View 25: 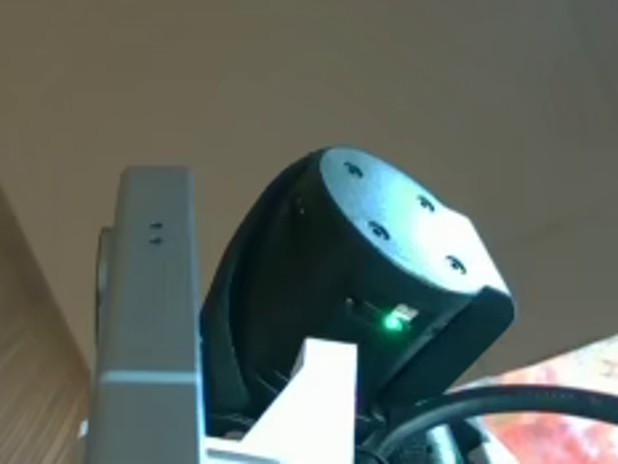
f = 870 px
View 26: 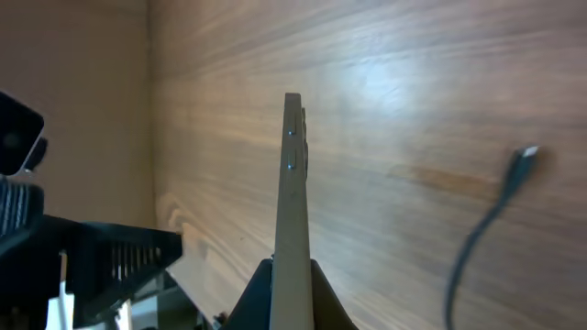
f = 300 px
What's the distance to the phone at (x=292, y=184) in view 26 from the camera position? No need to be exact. 8 cm
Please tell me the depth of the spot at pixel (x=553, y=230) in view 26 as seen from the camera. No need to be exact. 19 cm
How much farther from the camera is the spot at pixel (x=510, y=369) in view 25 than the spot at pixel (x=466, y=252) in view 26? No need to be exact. 81 cm
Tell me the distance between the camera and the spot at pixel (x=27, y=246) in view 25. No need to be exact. 99 cm
